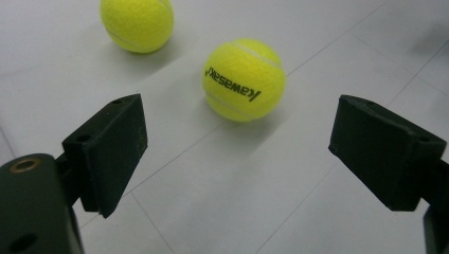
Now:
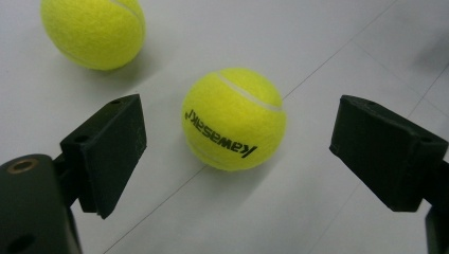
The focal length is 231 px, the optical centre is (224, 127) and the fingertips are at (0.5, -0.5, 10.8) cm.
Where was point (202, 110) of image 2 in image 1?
[218, 65]
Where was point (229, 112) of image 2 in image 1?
[238, 63]
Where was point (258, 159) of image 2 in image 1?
[263, 106]
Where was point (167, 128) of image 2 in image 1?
[190, 96]
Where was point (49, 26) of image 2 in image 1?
[106, 16]
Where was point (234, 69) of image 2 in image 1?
[243, 38]
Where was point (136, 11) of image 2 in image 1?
[167, 4]
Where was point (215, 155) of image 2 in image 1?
[228, 99]
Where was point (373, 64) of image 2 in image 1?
[368, 49]
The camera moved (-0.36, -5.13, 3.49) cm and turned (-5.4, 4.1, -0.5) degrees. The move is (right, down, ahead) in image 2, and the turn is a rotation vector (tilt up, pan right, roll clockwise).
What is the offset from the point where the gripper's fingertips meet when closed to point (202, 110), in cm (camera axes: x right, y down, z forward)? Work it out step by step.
In image 1: (218, 65)
Lens distortion: small
With the camera's turn undone = (218, 65) rotated by (5.4, -4.1, 0.5) degrees = (202, 41)
Shift in y = 41 − 110 = -69 px
Pixels from centre = 41 − 127 = -86 px
Depth = (focal length × move down − pixels from centre × move ahead) ÷ shift = (231 × (-5.13) − (-86) × 3.49) ÷ (-69) = (-1185.03 − (-300.14)) ÷ (-69) = -884.89 ÷ (-69) = 12.8 cm
Right of the camera = (x − centre x) × depth ÷ focal length = (202 − 224) × 12.8 ÷ 231 = -1.2 cm
Down from the camera = (y − centre y) × depth ÷ focal length = (110 − 127) × 12.8 ÷ 231 = -0.9 cm
From the fingertips = (right, down, depth) − fingertips = (-1.2, -0.9, 12.8) − (0.5, -0.5, 10.8) = (-1.7, -0.4, 2.0) cm
Would closing now pinch that exact spot? no
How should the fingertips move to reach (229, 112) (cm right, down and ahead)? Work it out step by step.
In image 1: (238, 63)
Lens distortion: small
With the camera's turn undone = (238, 63) rotated by (5.4, -4.1, 0.5) degrees = (222, 39)
Shift in y = 39 − 112 = -73 px
Pixels from centre = 39 − 127 = -88 px
Depth = (focal length × move down − pixels from centre × move ahead) ÷ shift = (231 × (-5.13) − (-88) × 3.49) ÷ (-73) = (-1185.03 − (-307.12)) ÷ (-73) = -877.91 ÷ (-73) = 12.0 cm
Right of the camera = (x − centre x) × depth ÷ focal length = (229 − 224) × 12.0 ÷ 231 = 0.3 cm
Down from the camera = (y − centre y) × depth ÷ focal length = (112 − 127) × 12.0 ÷ 231 = -0.8 cm
From the fingertips = (right, down, depth) − fingertips = (0.3, -0.8, 12.0) − (0.5, -0.5, 10.8) = (-0.2, -0.3, 1.2) cm
Would closing now pinch that exact spot? maybe
